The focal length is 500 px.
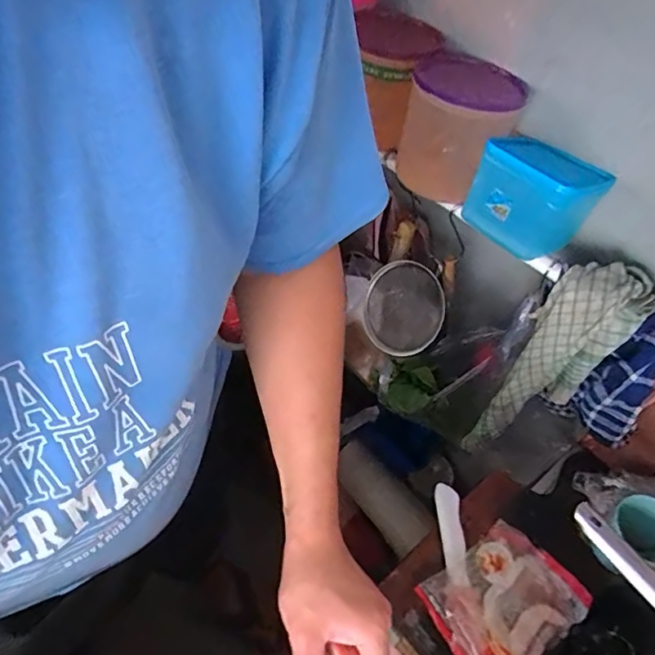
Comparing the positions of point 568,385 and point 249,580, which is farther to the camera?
point 249,580

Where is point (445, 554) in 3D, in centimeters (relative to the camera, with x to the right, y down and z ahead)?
(13.6, 26.3, 58.1)

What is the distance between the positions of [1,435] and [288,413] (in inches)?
8.28

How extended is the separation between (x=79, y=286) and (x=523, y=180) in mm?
502

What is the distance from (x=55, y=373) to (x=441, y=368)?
2.188 feet

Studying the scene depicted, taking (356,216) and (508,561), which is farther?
(508,561)

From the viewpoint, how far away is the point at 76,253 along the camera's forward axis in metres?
0.22

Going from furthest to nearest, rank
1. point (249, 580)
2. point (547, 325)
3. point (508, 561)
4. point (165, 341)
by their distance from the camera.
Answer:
1. point (249, 580)
2. point (547, 325)
3. point (508, 561)
4. point (165, 341)

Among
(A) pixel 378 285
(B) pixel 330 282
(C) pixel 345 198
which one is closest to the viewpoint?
(C) pixel 345 198

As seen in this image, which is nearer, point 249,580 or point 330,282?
point 330,282

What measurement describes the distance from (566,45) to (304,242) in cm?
59.3

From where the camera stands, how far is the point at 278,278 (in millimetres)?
409

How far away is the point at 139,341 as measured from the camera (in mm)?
265

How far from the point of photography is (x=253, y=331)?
432 mm

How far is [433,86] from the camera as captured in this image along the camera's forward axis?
23.36 inches

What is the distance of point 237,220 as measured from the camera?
286 mm

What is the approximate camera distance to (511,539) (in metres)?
0.59

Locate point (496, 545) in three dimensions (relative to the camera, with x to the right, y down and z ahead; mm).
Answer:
(189, 244, 560)

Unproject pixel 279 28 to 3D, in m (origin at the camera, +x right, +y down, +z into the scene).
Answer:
(-0.022, -0.135, 0.228)

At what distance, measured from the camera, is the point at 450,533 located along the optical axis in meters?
0.59

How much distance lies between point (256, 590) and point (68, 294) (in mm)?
1127

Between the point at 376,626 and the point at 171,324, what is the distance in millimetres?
273

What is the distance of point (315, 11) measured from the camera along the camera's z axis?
23.7 cm
